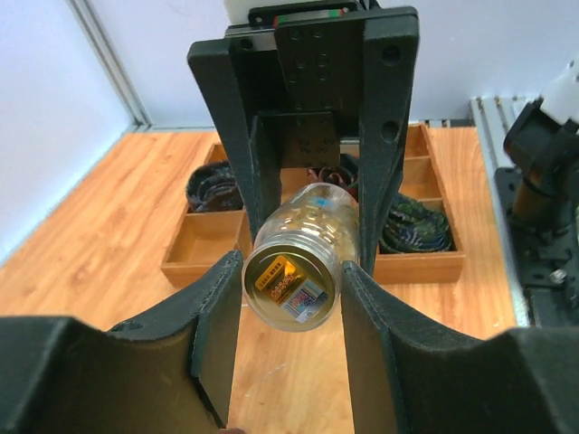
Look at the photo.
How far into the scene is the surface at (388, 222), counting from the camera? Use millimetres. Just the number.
400
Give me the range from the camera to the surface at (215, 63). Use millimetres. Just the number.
155
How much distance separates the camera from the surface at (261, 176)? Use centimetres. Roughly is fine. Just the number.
18
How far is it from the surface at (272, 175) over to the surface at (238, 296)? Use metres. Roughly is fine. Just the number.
0.10
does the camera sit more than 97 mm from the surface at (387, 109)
yes
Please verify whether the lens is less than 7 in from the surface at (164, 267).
no
